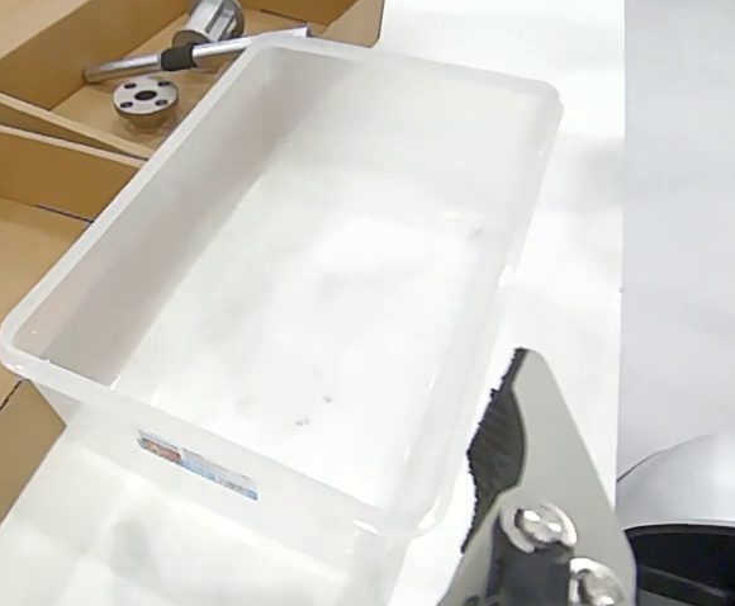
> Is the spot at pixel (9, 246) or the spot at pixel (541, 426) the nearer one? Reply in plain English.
Between the spot at pixel (9, 246) and the spot at pixel (541, 426), the one more in the foreground is the spot at pixel (541, 426).
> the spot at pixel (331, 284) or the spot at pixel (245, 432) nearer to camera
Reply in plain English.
Comparing the spot at pixel (331, 284) and the spot at pixel (245, 432), the smaller distance from the camera belongs to the spot at pixel (245, 432).
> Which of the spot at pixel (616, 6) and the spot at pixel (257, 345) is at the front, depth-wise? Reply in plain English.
Of the spot at pixel (616, 6) and the spot at pixel (257, 345), the shallower in depth is the spot at pixel (257, 345).
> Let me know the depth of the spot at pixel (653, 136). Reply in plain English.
The camera is separated from the spot at pixel (653, 136) by 161.7 centimetres.
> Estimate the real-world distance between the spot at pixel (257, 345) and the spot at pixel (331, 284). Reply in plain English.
Measured in 3D, the distance from the spot at pixel (257, 345) to the spot at pixel (331, 284) is 6.9 centimetres.
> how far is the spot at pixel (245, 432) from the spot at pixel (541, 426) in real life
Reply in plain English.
Taking depth into account, the spot at pixel (541, 426) and the spot at pixel (245, 432) are 24.4 centimetres apart.
